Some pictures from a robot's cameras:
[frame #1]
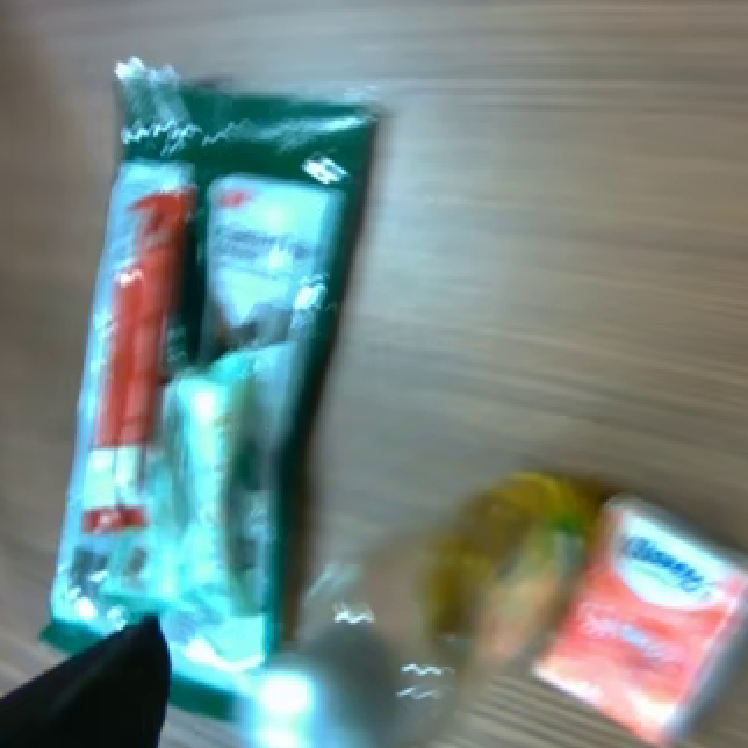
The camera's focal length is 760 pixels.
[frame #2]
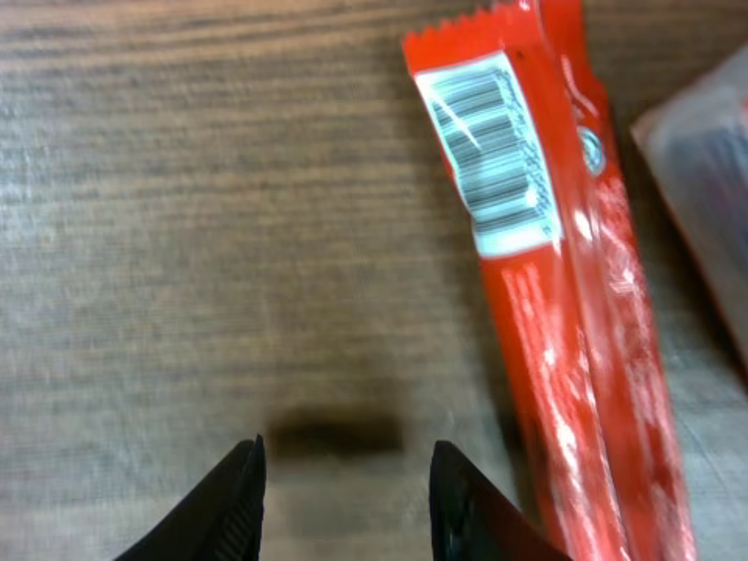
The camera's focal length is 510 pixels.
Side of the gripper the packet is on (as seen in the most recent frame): right
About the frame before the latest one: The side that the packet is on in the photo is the left.
